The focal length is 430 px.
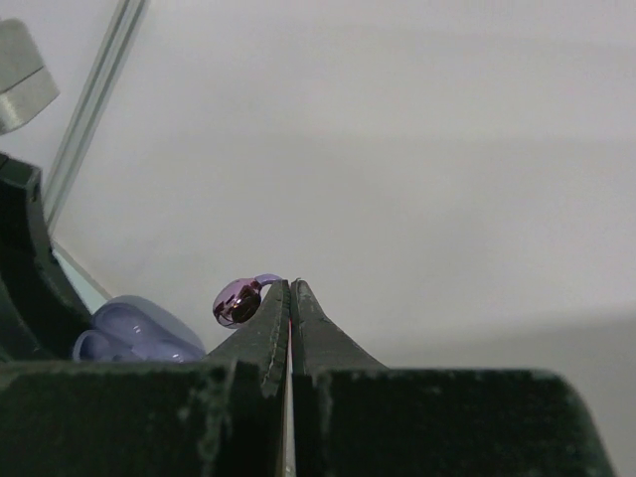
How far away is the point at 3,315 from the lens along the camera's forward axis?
0.142 meters

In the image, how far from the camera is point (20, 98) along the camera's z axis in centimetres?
11.0

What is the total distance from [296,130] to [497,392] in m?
0.616

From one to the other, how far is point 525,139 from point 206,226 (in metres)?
0.471

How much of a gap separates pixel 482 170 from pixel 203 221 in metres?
0.422

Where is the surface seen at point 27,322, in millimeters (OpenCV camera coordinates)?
(-123, 35, 171)

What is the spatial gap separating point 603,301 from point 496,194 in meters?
0.176

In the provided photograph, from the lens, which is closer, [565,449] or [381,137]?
[565,449]

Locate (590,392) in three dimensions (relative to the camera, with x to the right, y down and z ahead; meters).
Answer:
(0.332, 0.188, 0.539)

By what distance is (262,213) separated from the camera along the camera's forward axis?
65.4cm

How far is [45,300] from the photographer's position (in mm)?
178

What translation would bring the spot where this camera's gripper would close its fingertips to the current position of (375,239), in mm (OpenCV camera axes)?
(88, -16, 455)

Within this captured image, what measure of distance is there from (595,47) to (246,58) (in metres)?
0.446

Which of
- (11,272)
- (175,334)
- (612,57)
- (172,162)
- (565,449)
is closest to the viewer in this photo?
(565,449)

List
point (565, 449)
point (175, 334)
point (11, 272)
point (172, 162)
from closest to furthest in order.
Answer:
1. point (565, 449)
2. point (11, 272)
3. point (175, 334)
4. point (172, 162)

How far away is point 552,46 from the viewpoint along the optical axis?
1.669ft

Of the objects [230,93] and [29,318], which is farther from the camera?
[230,93]

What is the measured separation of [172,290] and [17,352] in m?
0.594

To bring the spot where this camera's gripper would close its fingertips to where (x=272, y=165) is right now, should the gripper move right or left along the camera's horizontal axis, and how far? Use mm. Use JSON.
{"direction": "left", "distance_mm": 59}

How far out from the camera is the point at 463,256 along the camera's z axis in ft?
1.870

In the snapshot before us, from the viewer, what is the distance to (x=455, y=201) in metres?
0.565

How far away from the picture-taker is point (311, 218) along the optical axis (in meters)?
0.631

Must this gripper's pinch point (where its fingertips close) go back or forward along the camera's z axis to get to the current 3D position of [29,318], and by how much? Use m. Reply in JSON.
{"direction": "forward", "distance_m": 0.024}

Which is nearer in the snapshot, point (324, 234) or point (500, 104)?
point (500, 104)

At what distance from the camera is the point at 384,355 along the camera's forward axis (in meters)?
0.616

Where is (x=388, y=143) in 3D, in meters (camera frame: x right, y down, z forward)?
(0.093, -0.128, 0.584)

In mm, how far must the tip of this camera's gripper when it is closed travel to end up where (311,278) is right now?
492
